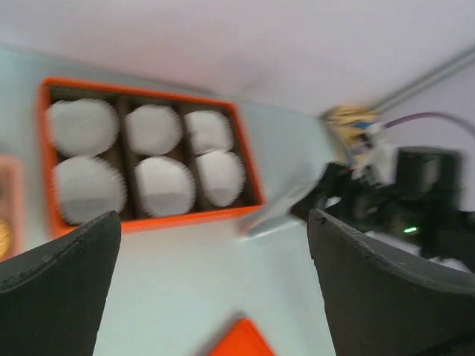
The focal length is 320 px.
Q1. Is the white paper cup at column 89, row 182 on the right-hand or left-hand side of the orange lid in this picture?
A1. left

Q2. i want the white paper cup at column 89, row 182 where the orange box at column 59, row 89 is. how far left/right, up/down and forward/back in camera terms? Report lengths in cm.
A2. left by 4.0 cm, up by 12.2 cm and back by 0.0 cm

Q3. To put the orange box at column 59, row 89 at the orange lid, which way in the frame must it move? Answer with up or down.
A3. down

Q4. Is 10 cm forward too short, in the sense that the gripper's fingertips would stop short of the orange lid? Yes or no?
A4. no

